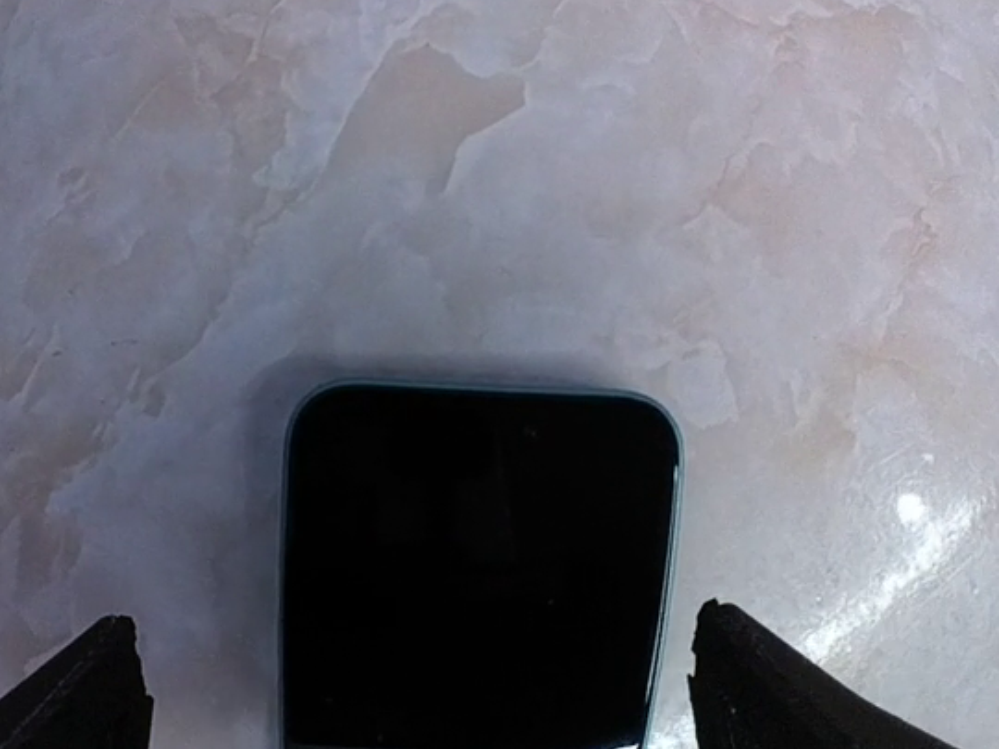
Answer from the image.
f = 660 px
> I'm teleoperating. How do I nudge the gripper in its own frame to get to the phone at column 478, row 535 in cm? Format: JSON Count left and down and forward as positive.
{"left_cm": -1.1, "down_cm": -0.6, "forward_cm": 2.1}
